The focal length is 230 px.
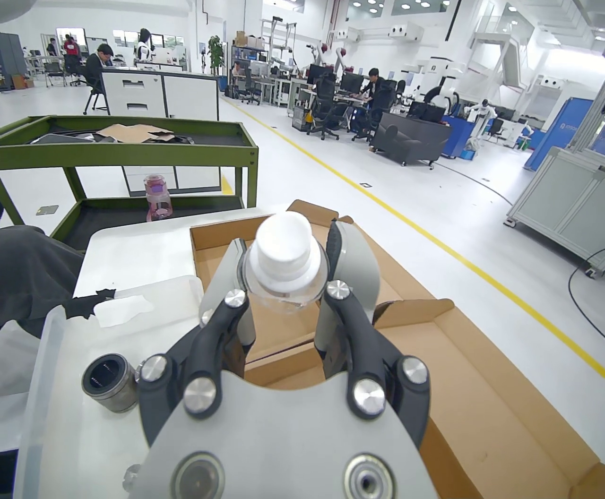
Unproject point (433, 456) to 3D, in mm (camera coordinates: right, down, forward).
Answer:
(169, 267, 254)

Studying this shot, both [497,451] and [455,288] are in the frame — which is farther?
[455,288]

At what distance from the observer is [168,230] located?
589 millimetres

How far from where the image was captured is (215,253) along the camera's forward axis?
21.11 inches

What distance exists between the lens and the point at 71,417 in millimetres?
268

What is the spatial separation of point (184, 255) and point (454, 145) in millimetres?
5076

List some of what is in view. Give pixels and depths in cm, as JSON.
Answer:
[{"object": "cylindrical bearing", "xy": [106, 378], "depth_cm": 28.1}]

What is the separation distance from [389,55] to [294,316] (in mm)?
7676

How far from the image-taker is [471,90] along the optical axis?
5316mm

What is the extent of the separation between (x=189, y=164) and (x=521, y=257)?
2.567 m

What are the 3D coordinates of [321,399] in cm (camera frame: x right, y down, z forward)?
(0.7, 4.1, 5.8)

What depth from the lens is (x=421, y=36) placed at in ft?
17.033

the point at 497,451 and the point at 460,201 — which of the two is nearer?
the point at 497,451

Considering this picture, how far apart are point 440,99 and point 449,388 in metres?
3.903

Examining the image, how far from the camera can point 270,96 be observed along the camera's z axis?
577.4 centimetres

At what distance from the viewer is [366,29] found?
575.8cm

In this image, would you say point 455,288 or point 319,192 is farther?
point 319,192

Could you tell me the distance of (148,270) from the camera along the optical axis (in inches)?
19.01
